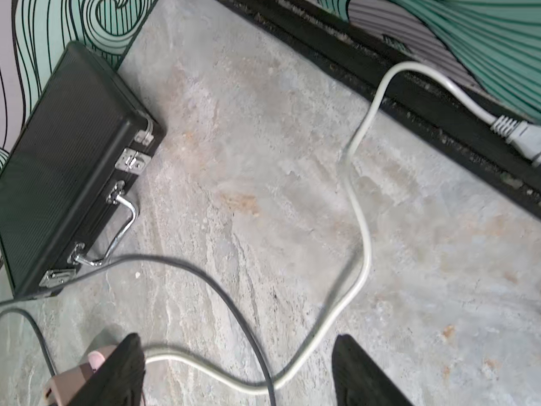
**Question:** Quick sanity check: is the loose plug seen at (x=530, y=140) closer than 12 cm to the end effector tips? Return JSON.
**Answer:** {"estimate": false}

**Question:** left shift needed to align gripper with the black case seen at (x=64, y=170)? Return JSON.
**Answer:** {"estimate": true}

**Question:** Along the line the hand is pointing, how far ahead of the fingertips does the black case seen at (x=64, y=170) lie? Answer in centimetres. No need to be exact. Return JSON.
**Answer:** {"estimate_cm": 29}

